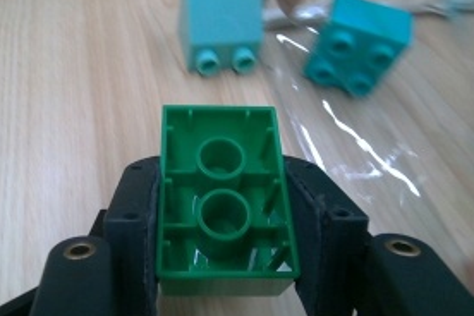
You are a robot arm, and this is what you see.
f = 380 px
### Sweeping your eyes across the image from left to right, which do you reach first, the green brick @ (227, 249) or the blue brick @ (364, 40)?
the green brick

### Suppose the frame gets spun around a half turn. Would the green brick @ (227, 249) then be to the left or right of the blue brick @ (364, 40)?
right

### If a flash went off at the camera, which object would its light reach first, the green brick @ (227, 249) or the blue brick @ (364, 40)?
the green brick

